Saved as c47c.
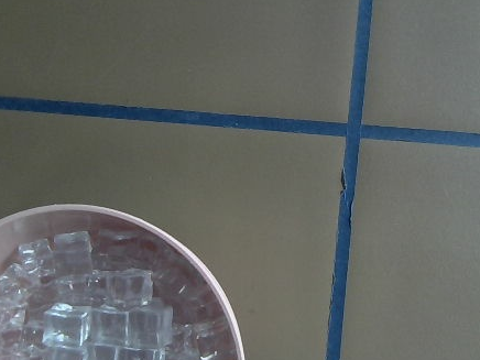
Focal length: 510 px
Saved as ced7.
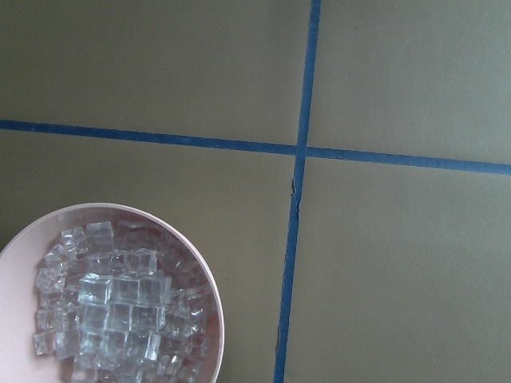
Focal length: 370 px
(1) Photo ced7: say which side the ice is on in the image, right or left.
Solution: left
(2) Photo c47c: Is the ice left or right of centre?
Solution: left
